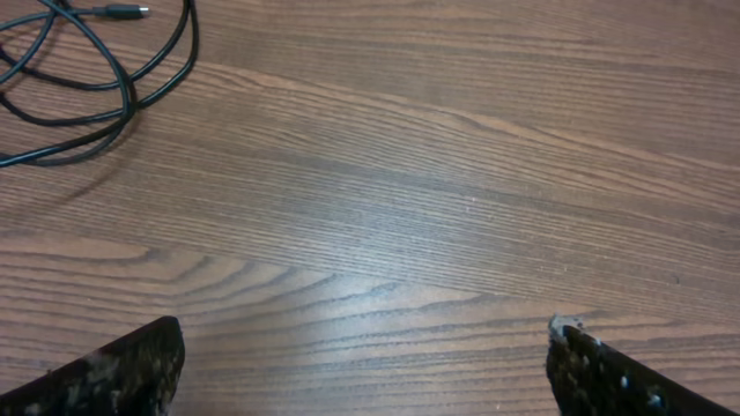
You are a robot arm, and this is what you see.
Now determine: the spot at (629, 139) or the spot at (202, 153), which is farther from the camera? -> the spot at (629, 139)
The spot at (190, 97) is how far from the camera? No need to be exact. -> ~0.30 meters
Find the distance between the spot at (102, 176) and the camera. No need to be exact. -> ~0.28 meters
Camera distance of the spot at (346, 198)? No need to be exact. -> ~0.30 meters
